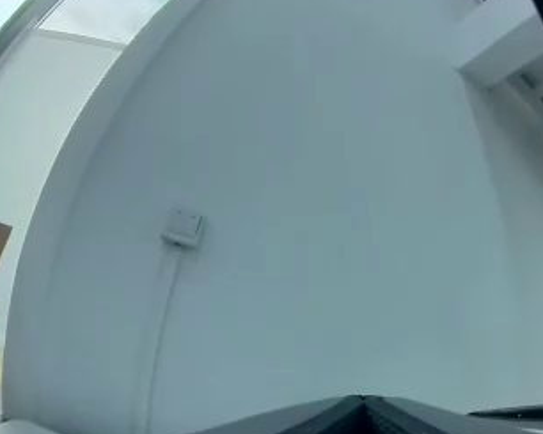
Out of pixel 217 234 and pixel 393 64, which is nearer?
pixel 217 234

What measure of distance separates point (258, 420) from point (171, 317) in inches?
22.80

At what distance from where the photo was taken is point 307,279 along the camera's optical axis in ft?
2.188

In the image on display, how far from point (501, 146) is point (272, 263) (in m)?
1.257

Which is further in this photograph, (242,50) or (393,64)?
(393,64)

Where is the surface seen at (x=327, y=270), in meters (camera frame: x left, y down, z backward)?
(-0.143, 0.138, -0.682)

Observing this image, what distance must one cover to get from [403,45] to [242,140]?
86.4 cm

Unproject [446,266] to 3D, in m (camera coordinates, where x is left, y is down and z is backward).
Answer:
(-0.581, 0.154, -0.760)

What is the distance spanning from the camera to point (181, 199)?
0.669 metres

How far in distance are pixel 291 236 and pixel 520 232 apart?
1.116m

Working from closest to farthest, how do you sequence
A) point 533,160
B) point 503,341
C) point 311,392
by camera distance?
point 311,392 → point 503,341 → point 533,160

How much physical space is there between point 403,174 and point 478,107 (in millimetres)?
715

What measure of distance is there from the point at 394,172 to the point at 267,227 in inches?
17.92

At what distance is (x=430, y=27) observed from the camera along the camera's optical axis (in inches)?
43.53

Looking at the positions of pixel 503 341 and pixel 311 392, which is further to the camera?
pixel 503 341

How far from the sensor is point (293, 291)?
2.140 ft

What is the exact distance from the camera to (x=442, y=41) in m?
1.100

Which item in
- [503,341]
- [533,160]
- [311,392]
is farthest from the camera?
[533,160]

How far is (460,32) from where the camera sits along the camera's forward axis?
44.31 inches

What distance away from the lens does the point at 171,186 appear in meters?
0.672

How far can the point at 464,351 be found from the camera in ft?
2.251

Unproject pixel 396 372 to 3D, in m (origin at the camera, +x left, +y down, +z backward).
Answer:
(-0.344, 0.452, -0.628)

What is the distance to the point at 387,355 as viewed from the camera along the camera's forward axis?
0.640 meters
